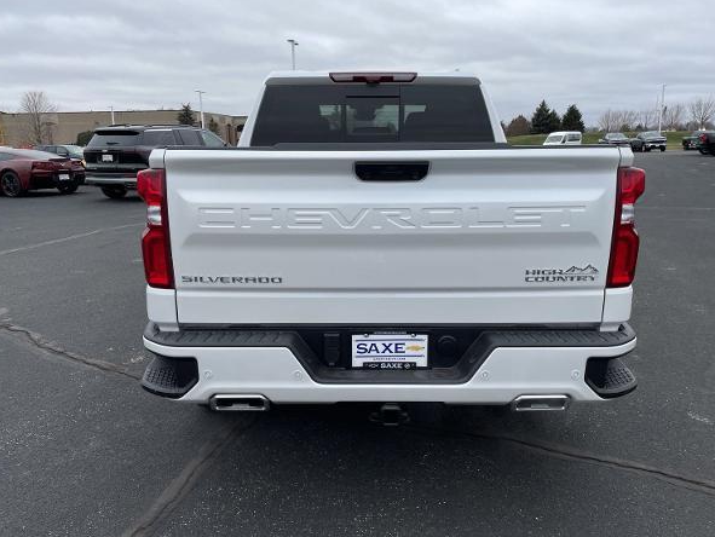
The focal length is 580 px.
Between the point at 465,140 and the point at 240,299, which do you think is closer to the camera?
the point at 240,299

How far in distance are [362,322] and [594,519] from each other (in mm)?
1425

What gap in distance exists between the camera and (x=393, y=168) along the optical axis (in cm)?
250

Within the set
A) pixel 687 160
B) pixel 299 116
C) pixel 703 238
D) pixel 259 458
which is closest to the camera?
pixel 259 458

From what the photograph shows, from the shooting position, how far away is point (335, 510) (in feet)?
9.10

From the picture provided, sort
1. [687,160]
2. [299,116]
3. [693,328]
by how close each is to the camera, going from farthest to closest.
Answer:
[687,160], [693,328], [299,116]

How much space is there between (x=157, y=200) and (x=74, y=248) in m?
7.63

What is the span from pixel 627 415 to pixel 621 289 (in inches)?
59.3

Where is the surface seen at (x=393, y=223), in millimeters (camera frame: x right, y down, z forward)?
(155, -194, 2480)

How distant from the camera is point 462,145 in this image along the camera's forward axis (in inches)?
99.6

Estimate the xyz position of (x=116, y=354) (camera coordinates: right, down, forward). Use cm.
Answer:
(-194, 70, 469)

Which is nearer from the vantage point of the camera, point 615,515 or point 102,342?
point 615,515

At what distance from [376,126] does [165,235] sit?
8.39ft

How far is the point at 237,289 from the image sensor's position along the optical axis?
2576 millimetres

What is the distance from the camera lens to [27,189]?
1732 centimetres

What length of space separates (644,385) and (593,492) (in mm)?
1473

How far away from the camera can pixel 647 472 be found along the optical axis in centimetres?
307

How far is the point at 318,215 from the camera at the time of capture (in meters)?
2.48

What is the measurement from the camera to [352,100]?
14.7ft

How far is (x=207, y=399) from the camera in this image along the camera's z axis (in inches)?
104

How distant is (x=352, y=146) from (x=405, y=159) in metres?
0.26

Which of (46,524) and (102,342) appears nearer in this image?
(46,524)

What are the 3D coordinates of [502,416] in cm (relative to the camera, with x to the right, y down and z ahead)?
(93, 95, 372)
